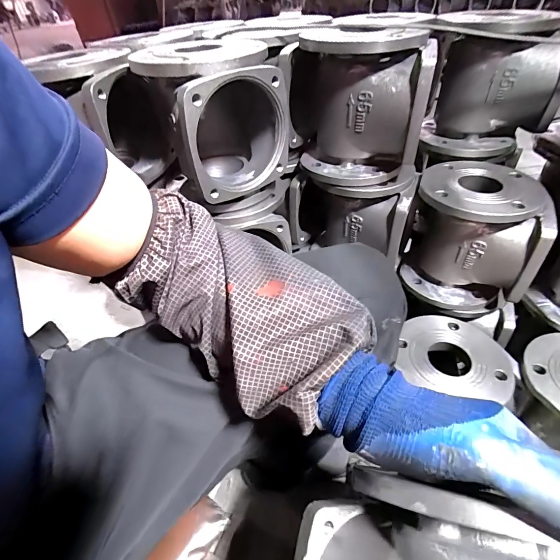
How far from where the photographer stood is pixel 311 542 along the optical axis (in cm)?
27.2

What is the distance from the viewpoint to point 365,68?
455mm

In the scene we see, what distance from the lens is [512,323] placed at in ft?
1.982

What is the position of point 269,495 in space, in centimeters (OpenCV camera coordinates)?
(-1.8, 35.9, 56.9)

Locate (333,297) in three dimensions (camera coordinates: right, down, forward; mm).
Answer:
(37, 12, 238)

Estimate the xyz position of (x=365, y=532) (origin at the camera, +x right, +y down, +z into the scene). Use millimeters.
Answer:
(66, 193, 262)

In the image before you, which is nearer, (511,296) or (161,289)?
(161,289)

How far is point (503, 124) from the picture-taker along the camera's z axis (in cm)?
57.9

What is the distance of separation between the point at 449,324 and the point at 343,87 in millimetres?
411

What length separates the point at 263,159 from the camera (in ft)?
1.780

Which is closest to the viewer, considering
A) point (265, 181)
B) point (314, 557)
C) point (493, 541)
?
point (493, 541)

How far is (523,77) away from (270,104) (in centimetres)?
39.4

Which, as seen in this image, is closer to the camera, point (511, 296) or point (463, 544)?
point (463, 544)

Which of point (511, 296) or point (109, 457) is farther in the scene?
point (511, 296)

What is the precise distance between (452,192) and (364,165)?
0.141 metres

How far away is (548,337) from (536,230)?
0.602 feet

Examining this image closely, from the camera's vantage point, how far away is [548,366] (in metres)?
0.510

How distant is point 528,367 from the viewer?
0.519 meters

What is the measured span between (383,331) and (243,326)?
0.133 m

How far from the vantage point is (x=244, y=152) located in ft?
1.844

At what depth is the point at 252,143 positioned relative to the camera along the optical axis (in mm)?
528

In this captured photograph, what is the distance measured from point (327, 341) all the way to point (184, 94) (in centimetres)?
31.2

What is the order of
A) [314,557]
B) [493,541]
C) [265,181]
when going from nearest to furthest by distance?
[493,541] < [314,557] < [265,181]
